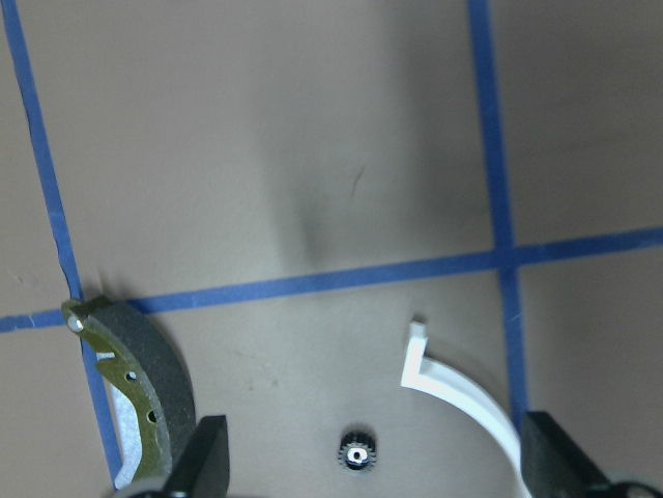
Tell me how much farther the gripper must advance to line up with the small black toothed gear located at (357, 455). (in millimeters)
about 107 mm
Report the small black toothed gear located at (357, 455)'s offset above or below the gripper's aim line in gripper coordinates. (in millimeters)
down: 72 mm
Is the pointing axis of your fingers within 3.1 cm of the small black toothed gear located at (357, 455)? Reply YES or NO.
NO
